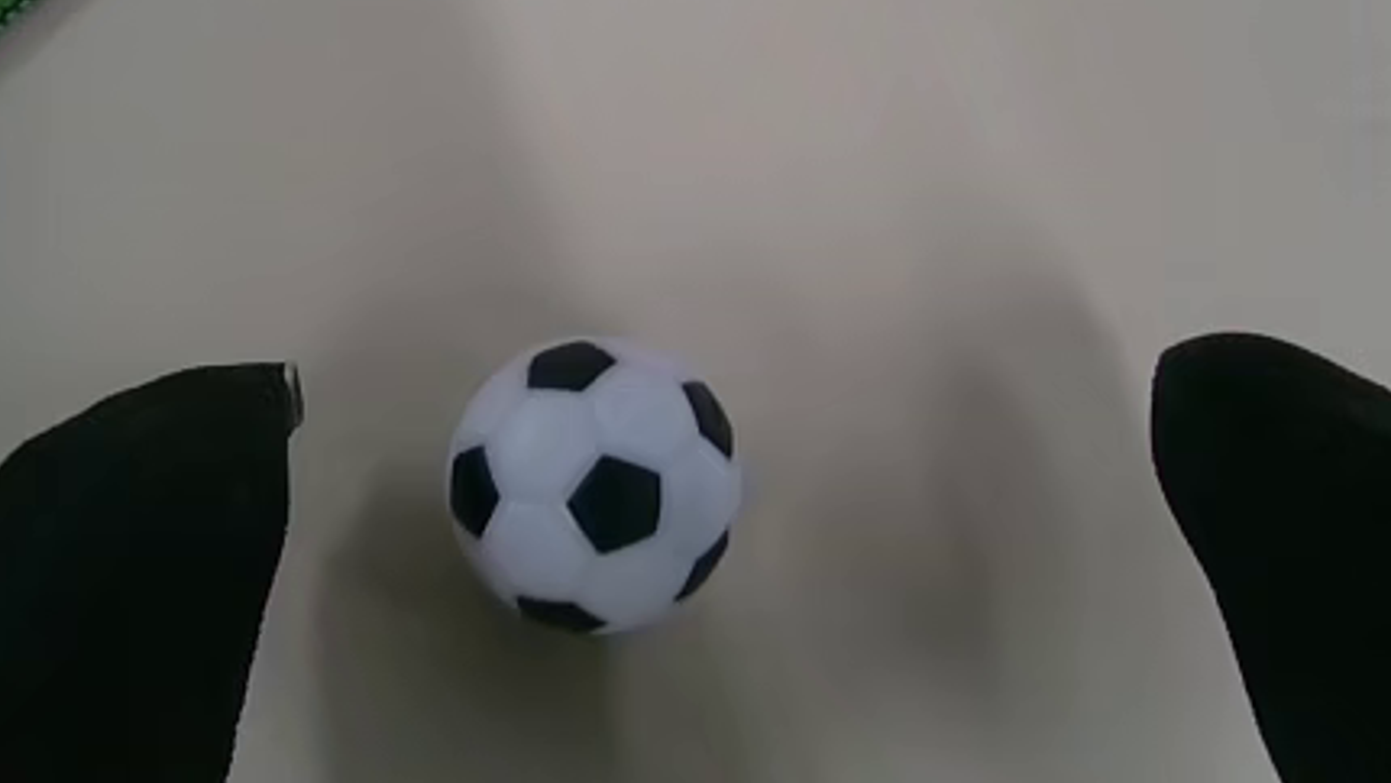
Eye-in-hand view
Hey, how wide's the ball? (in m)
0.02 metres
